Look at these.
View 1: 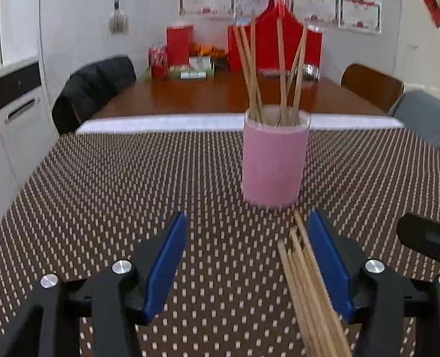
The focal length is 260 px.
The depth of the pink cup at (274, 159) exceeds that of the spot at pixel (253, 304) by 0.075 m.
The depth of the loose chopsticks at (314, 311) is 0.204 m.
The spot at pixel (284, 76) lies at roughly 0.324 m from the camera.
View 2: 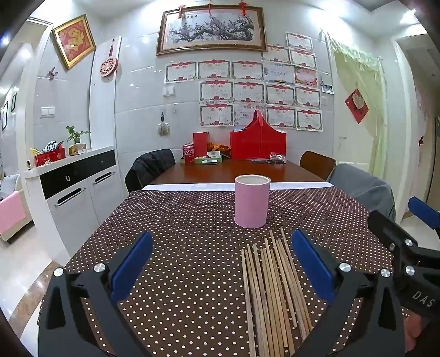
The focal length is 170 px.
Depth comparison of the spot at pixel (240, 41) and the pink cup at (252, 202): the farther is the spot at pixel (240, 41).
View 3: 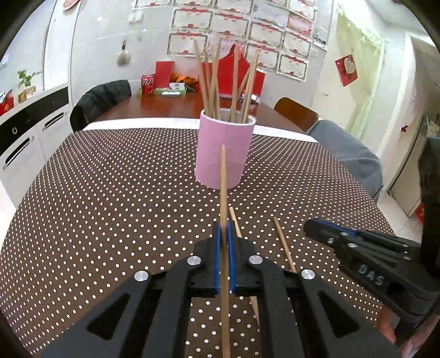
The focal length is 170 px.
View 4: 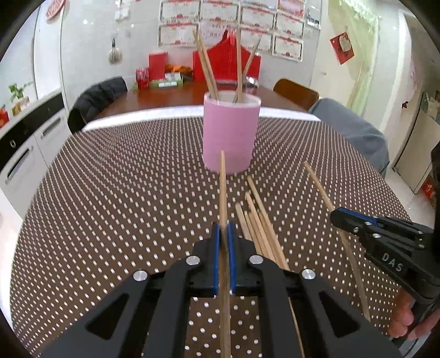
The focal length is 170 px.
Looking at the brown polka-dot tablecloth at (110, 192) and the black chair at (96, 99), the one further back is the black chair.
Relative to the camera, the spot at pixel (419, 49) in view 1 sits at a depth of 1.217 m.
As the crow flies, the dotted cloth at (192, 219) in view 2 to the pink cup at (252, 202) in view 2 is 0.165 m.
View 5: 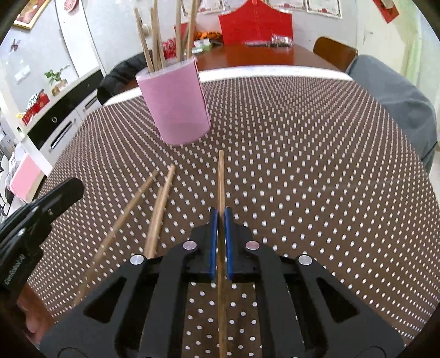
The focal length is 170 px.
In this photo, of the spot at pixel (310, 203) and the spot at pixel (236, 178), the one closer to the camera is the spot at pixel (310, 203).
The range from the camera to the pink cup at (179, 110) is 0.199 m.
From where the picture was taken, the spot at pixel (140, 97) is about 0.412 m away.
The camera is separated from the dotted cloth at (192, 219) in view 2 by 0.428 m.
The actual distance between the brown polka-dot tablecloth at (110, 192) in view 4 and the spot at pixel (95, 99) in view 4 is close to 0.662 m.
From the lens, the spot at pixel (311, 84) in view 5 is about 0.309 m away.
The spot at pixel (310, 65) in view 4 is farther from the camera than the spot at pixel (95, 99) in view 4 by 0.507 m.
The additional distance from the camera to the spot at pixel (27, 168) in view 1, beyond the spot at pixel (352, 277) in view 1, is 1.049 m.
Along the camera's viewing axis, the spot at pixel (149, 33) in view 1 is 1.120 m out.
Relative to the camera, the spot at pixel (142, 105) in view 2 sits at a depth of 1.272 m.
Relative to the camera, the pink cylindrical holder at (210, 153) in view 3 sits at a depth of 0.237 m.
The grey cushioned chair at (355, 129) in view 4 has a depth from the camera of 0.479 m.
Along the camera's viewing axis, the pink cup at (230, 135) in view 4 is 0.219 m out.
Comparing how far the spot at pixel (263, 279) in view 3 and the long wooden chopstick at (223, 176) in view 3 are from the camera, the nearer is the spot at pixel (263, 279) in view 3.
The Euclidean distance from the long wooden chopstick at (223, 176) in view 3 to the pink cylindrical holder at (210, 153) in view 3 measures 0.080 m.
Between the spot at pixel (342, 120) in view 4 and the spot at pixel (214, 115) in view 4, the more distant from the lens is the spot at pixel (342, 120) in view 4.
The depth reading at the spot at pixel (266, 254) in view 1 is 0.271 m.
